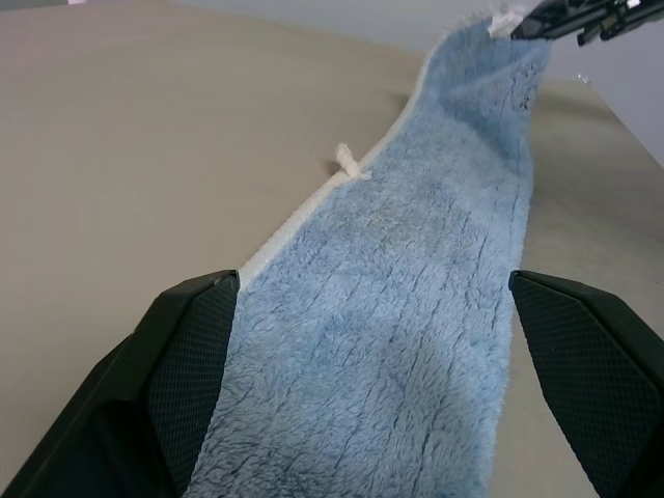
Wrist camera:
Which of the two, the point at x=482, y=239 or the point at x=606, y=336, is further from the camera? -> point at x=482, y=239
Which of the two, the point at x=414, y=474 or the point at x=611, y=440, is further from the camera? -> point at x=414, y=474
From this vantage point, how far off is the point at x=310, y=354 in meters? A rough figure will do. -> 0.14
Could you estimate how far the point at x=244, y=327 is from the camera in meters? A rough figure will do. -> 0.14
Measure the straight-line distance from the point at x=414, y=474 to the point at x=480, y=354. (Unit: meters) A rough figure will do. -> 0.05
